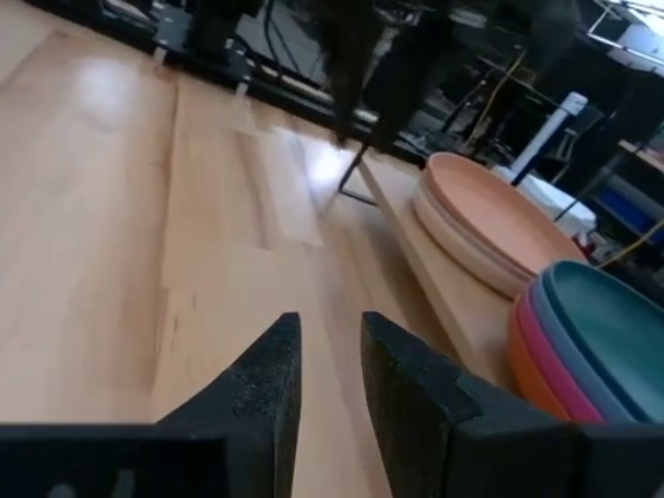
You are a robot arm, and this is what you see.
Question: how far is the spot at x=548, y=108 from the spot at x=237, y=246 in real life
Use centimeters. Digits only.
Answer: 412.3

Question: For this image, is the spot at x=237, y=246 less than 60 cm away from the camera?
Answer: Yes.

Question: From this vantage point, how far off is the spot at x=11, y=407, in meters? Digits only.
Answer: 0.164

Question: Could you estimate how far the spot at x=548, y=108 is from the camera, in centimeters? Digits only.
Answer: 382.9

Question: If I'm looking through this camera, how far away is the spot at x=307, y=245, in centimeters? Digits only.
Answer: 37.3

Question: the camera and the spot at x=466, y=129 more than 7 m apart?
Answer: No.

